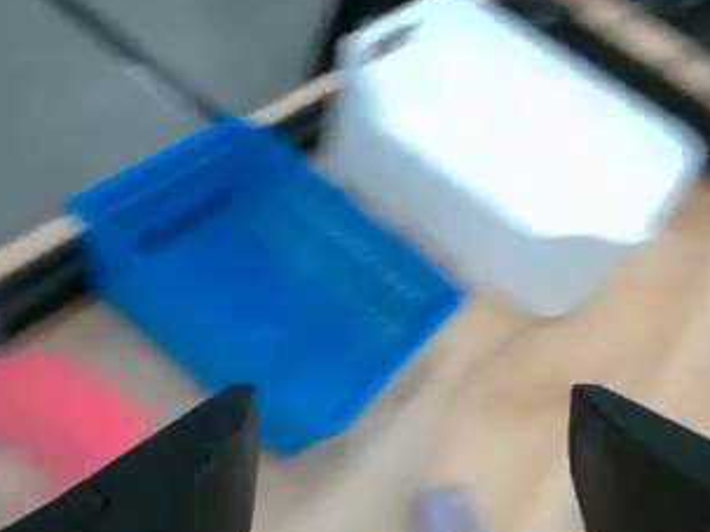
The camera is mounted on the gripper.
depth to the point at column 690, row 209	22 inches.
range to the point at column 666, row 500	3 inches.
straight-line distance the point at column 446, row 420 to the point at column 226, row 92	61 inches.
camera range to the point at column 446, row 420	15 inches.
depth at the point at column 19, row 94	63 inches.
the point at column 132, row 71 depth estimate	70 inches.
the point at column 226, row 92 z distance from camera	72 inches.
